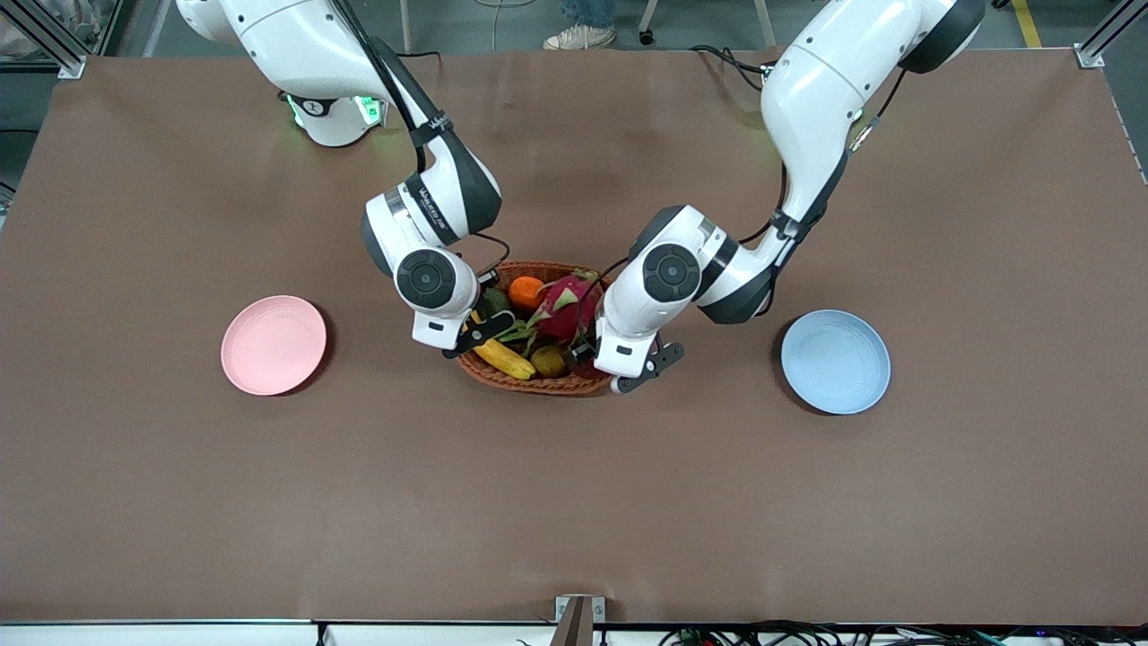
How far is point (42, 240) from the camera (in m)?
1.215
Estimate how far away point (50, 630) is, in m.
0.968
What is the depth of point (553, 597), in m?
0.969
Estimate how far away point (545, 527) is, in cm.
101.2
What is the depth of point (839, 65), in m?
0.624
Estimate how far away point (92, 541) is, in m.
1.008
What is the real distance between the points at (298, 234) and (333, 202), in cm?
9.8
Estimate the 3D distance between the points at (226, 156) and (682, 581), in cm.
127.3
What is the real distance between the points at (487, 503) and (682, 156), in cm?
81.4
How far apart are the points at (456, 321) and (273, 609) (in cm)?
59.3
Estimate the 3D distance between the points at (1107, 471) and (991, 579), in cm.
28.8
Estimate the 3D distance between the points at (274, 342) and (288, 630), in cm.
50.4
